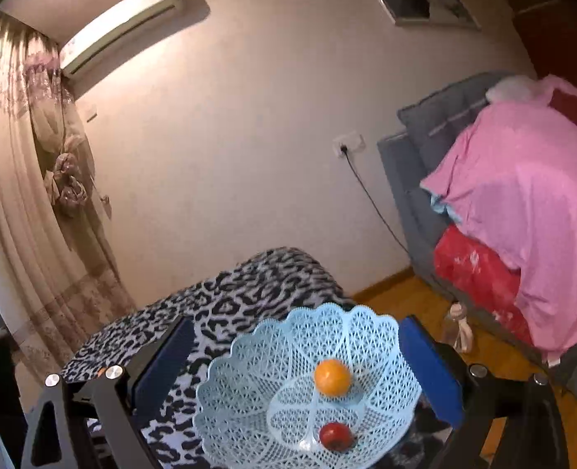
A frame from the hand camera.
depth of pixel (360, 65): 123 centimeters.
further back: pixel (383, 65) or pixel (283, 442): Pixel (383, 65).
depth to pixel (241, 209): 133 centimeters.
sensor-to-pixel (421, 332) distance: 9 centimeters.
